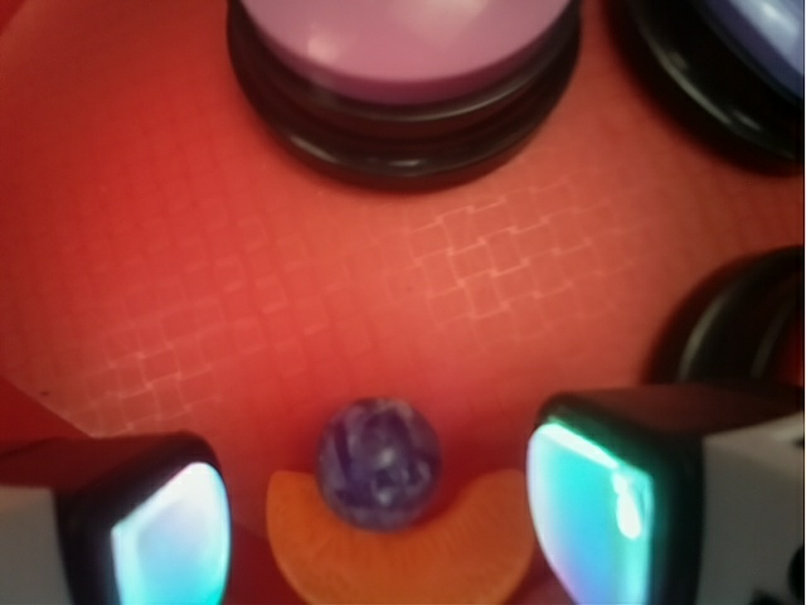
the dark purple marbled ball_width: 2.4 centimeters
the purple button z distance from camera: 7.3 centimeters
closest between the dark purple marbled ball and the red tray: the dark purple marbled ball
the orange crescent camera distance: 8.2 centimeters
